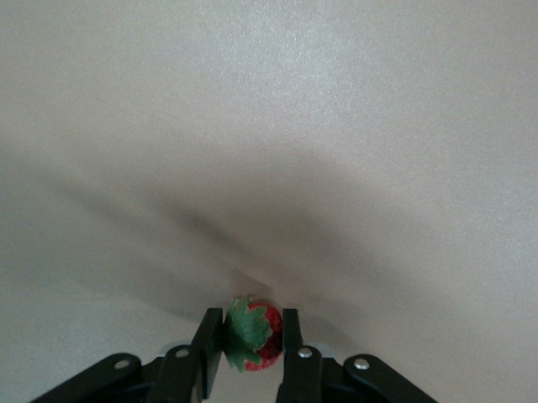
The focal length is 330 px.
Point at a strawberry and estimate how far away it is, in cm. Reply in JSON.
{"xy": [253, 323], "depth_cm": 14.1}
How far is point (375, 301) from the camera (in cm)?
16.6
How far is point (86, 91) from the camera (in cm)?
14.4
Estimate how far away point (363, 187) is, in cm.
15.3
